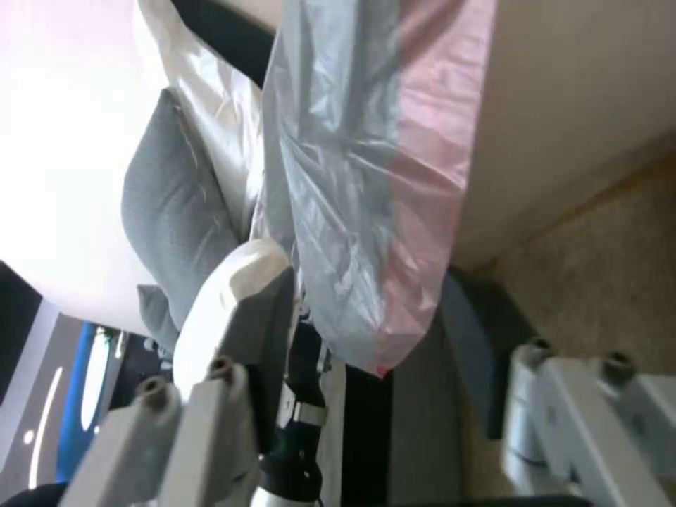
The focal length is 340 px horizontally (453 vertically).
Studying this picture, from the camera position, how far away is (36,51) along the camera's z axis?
89.1 centimetres

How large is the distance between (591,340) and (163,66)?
90.7 cm

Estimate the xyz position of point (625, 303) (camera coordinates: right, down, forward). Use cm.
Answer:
(45.8, 6.0, 54.3)

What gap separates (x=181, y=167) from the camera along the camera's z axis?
712 millimetres

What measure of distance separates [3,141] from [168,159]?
987 millimetres

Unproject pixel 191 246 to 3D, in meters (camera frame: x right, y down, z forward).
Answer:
(-0.307, -0.011, 0.702)

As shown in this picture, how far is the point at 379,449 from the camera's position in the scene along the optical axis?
638 millimetres

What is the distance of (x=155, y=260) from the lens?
76.3cm

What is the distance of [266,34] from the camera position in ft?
2.56

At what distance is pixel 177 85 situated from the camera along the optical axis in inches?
28.44

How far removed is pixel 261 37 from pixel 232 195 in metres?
0.28

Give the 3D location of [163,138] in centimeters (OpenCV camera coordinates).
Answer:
(-37.2, -18.2, 71.5)

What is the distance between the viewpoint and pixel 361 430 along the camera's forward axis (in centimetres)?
61.5

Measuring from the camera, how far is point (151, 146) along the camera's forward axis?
724mm

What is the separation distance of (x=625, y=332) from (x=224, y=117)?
2.612 feet

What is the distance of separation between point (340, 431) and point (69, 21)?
946 millimetres

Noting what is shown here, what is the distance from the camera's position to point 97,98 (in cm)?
97.0
